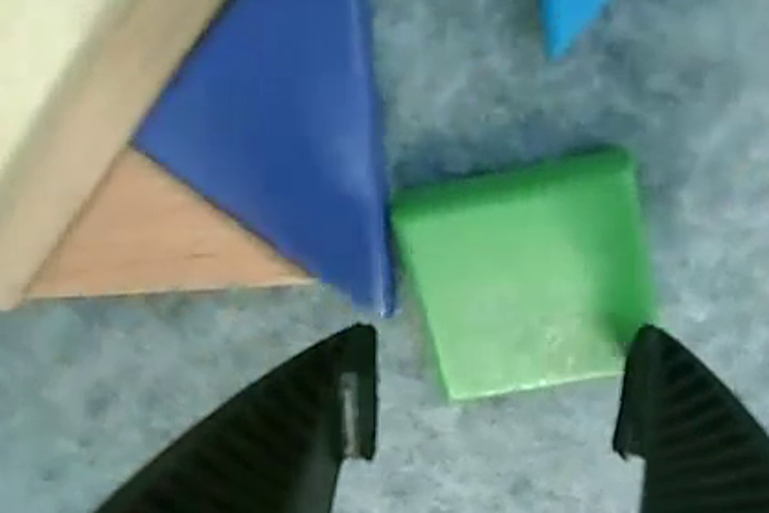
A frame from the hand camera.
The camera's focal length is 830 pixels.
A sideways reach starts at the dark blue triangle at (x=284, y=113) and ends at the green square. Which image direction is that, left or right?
right

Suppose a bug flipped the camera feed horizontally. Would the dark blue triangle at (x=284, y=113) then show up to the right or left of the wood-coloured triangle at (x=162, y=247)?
left

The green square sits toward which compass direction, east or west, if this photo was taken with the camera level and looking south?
west

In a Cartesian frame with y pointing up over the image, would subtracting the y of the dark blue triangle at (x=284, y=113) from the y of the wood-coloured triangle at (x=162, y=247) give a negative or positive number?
negative

